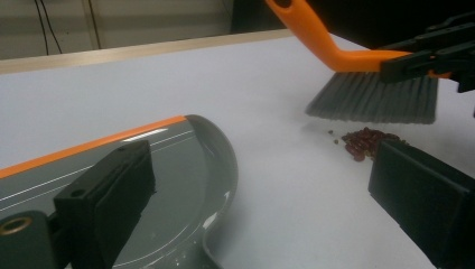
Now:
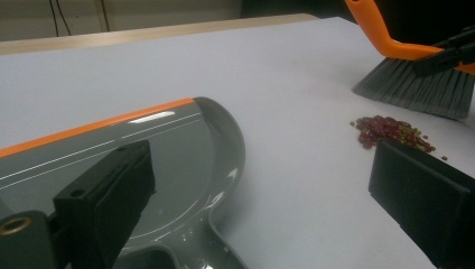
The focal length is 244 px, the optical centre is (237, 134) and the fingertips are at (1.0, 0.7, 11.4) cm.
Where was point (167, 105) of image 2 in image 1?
[160, 123]
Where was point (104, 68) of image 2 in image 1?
[96, 87]
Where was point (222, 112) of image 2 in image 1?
[213, 129]
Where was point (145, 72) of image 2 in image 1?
[137, 90]
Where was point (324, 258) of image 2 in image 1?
out of view
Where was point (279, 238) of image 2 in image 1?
[274, 256]
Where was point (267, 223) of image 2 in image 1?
[261, 242]
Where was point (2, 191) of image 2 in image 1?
[4, 211]
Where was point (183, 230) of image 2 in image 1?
[176, 254]
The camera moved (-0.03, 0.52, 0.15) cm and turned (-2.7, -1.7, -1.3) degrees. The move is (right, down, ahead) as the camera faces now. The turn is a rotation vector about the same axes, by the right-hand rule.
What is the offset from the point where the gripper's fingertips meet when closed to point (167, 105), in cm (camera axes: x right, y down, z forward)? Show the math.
In image 1: (160, 123)
Lens distortion: small
Corrected for the turn = (160, 123) rotated by (2.7, 1.7, 1.3) degrees = (168, 110)
Shift in y = 110 - 105 = 5 px, too small to triangulate
Depth ≈ 25.4 cm
Right of the camera = (x - centre x) * depth / focal length = (167 - 237) * 25.4 / 244 = -7.3 cm
Down from the camera = (y - centre y) * depth / focal length = (105 - 134) * 25.4 / 244 = -3.0 cm
Offset = (right, down, depth) - fingertips = (-7.3, -3.0, 25.4) - (1.0, 0.7, 11.4) = (-8.3, -3.7, 14.0) cm
If I closed now, would that point be between the fingertips? no
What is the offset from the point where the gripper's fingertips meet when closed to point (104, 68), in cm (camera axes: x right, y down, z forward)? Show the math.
In image 1: (96, 87)
Lens distortion: small
Corrected for the turn = (96, 87) rotated by (2.7, 1.7, 1.3) degrees = (105, 73)
Shift in y = 73 - 68 = 5 px, too small to triangulate
Depth ≈ 29.9 cm
Right of the camera = (x - centre x) * depth / focal length = (104 - 237) * 29.9 / 244 = -16.3 cm
Down from the camera = (y - centre y) * depth / focal length = (68 - 134) * 29.9 / 244 = -8.1 cm
Offset = (right, down, depth) - fingertips = (-16.3, -8.1, 29.9) - (1.0, 0.7, 11.4) = (-17.3, -8.8, 18.5) cm
If I closed now, would that point be between the fingertips? no
